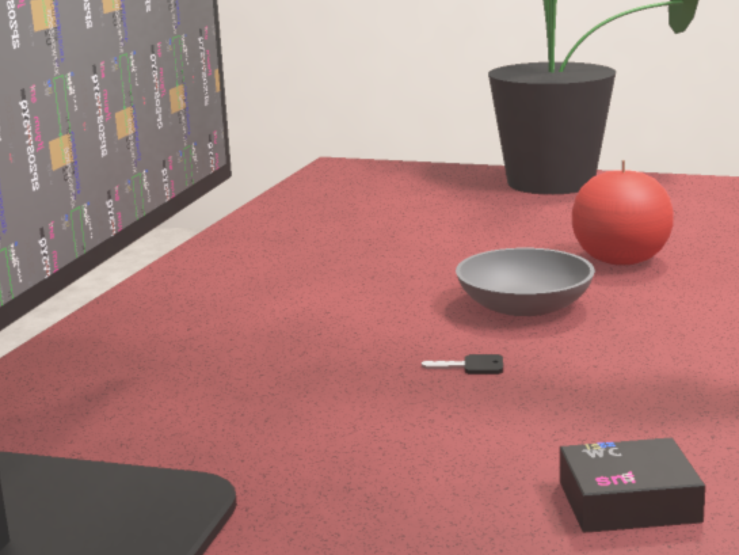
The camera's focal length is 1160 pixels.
Q1. Guess how far the box located at x=631, y=485 is from the lens.
A1. About 56.2 cm.

Q2. Under 40 cm from the camera, the bowl located at x=525, y=277? (yes/no)
A2. no

Q3. How far away from the viewer does the key located at x=471, y=364 sit?
A3. It's about 74.9 cm away.

Q4. Please verify whether the lens is less than 40 cm from the point at x=720, y=342. (yes/no)
A4. no

Q5. What depth does the camera see the point at x=582, y=235 at?
A5. Looks like 90.9 cm.

Q6. camera to the point at x=520, y=280 distance pls
A6. Looks like 88.1 cm.

Q7. Please report the distance between the lens and the point at x=571, y=265.
A7. The camera is 86.7 cm from the point at x=571, y=265.

Q8. What's the range from the camera to the point at x=567, y=215?
A8. Maybe 106.1 cm.

